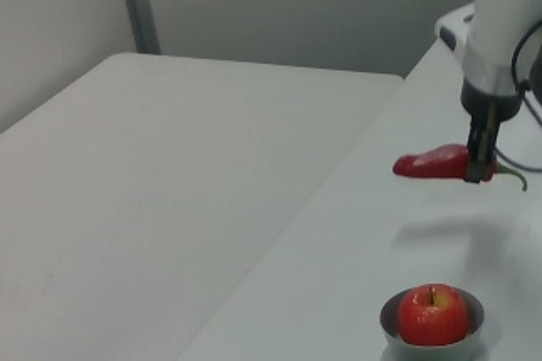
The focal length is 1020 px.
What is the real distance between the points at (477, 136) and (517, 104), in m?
0.063
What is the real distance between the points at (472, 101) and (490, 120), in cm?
3.1
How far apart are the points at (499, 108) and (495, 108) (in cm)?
0.4
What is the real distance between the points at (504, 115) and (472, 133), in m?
0.063
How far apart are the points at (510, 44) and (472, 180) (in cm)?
24.9
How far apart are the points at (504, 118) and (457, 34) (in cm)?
11.5
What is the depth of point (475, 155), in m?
1.228
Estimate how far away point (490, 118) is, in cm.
120.8
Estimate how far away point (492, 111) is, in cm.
119.9
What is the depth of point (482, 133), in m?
1.233
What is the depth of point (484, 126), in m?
1.222
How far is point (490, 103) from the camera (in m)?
1.190
